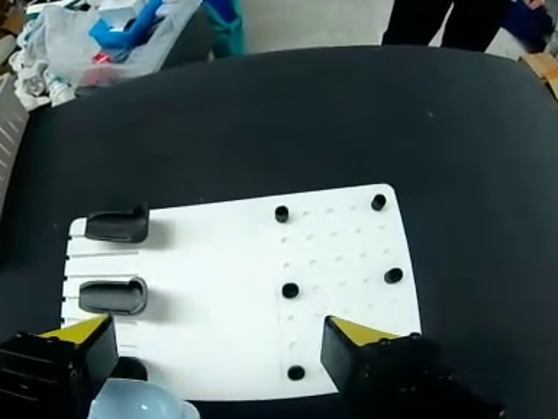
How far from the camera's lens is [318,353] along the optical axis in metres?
0.205

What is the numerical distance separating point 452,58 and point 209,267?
410 millimetres

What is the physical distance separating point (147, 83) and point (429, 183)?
33.7 centimetres

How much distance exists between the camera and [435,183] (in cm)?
26.4

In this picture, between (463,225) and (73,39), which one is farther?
(73,39)

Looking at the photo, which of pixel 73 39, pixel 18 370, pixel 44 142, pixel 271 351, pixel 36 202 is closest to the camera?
pixel 18 370

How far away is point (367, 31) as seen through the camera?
1528 millimetres

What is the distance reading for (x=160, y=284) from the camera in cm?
22.4

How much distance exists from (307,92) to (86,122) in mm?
267

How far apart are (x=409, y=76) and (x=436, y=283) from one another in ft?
0.781

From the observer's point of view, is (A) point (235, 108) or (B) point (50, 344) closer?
(B) point (50, 344)

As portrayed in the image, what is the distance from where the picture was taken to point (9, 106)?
10.84 inches

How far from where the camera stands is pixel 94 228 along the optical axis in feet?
0.708

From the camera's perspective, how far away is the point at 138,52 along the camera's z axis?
1.718 feet

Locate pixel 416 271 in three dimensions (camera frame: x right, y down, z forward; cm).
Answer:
(11.6, 5.0, 23.3)

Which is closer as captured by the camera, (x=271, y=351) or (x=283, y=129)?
(x=271, y=351)

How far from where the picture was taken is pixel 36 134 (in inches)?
12.25

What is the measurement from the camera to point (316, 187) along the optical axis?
26.4cm

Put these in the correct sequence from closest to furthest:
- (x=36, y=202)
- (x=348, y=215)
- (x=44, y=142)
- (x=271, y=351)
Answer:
(x=271, y=351), (x=348, y=215), (x=36, y=202), (x=44, y=142)

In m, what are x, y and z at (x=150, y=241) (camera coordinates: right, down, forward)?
(-0.107, 0.027, 0.238)

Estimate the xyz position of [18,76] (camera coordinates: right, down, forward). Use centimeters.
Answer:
(-73.7, -40.3, 58.4)

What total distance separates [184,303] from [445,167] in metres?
0.269

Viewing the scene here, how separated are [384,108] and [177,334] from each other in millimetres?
291
